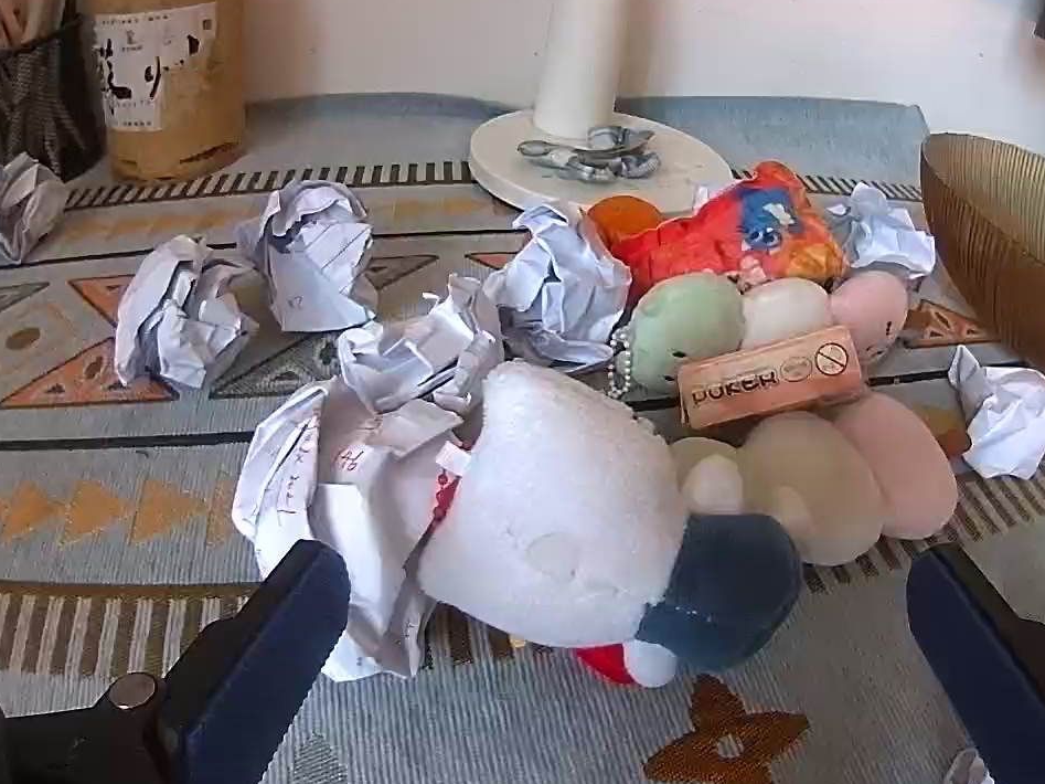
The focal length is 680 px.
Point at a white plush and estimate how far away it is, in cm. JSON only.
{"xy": [560, 533], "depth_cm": 12.6}
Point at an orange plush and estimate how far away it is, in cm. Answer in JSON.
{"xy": [761, 230], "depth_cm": 25.8}
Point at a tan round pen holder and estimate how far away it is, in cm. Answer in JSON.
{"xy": [167, 45], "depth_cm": 28.1}
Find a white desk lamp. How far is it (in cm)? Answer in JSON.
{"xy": [589, 16], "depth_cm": 36.1}
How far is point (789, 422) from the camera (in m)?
0.208
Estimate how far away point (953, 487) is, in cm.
21.2
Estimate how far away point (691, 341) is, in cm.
22.6
